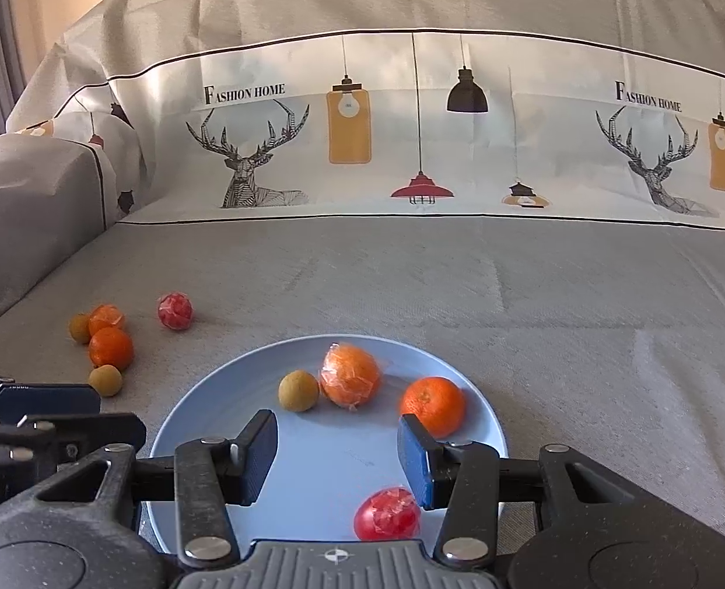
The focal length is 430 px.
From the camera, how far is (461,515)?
0.216 feet

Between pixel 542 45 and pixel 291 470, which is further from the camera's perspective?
pixel 542 45

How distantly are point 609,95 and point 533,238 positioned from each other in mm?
296

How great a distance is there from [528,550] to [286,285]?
0.371 meters

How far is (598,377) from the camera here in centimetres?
28.3

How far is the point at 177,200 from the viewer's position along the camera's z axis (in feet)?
1.990

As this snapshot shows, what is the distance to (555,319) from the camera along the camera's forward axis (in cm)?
34.0

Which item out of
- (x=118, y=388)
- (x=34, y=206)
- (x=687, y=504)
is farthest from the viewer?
(x=34, y=206)

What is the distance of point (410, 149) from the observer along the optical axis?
582 millimetres

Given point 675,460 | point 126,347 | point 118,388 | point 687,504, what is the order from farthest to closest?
point 126,347 > point 118,388 > point 675,460 > point 687,504

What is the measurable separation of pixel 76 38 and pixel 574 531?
2.854 feet

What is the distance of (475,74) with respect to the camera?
0.538 m

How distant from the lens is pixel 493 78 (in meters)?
0.537

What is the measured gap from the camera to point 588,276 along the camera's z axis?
1.273 ft

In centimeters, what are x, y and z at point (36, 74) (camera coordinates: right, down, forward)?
(-58.3, -41.8, 55.9)

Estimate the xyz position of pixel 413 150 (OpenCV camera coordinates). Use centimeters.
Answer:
(7.2, -19.8, 58.1)

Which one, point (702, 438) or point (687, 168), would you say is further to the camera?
point (687, 168)

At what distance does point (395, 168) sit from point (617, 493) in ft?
1.844

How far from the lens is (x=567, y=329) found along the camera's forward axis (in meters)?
0.329

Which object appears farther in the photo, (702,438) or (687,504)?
(702,438)

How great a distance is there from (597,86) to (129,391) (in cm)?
67.9

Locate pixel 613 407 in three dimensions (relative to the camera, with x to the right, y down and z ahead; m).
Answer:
(0.174, 0.075, 0.258)

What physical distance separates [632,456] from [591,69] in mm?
537
